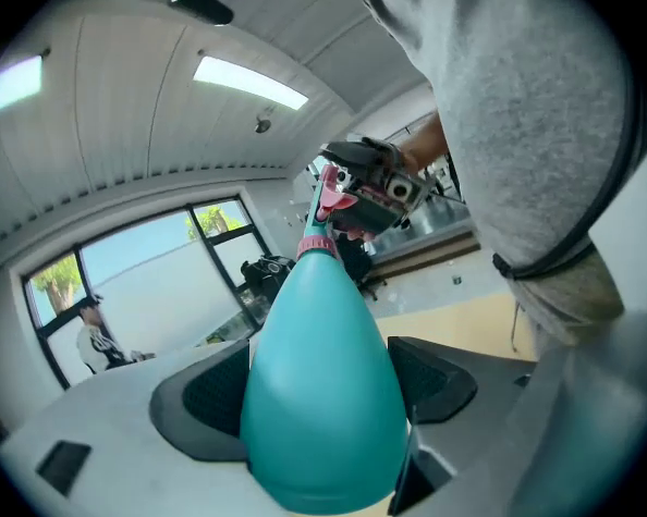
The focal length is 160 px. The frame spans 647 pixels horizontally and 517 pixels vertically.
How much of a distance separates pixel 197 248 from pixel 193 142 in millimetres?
1523

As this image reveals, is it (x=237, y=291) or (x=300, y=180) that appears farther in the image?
(x=300, y=180)

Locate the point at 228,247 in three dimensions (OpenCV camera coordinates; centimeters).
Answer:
(-158.8, -18.6, 249.9)

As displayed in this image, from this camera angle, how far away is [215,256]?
90.28 inches

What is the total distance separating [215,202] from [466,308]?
3358 mm

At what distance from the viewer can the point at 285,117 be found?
1.99m

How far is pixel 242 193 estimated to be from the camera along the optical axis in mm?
2771

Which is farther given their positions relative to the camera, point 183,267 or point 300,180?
point 300,180

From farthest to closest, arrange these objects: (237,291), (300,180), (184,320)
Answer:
(300,180)
(237,291)
(184,320)

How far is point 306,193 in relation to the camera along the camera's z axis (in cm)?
396.5

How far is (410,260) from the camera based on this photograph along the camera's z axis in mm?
2466

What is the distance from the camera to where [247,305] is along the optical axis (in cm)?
245.1

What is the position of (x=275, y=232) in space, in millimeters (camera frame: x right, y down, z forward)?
(-832, -454, 2739)

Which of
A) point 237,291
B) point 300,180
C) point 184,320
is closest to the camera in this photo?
point 184,320

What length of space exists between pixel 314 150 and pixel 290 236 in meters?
1.90

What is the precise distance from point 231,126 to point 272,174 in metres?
1.57

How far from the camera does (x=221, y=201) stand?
261.5 centimetres

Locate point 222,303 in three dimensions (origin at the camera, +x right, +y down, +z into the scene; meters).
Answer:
(-1.521, 0.678, 2.195)

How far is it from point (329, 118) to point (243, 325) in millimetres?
3875

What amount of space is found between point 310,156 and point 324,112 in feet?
3.08

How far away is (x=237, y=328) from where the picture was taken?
7.313ft

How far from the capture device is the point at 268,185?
3.15 m
